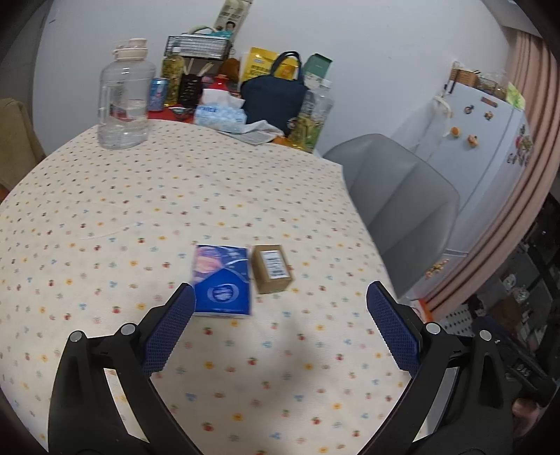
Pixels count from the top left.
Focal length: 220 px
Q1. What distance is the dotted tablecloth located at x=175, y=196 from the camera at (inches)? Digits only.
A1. 11.1

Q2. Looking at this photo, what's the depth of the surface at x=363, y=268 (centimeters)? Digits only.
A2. 29.9

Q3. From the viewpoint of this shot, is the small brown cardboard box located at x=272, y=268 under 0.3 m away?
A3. Yes

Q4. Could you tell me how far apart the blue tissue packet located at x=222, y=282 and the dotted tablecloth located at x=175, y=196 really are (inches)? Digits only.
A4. 6.5

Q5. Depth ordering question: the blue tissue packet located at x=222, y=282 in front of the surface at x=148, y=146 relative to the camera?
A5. Yes

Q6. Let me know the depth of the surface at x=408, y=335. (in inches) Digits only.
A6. 2.5

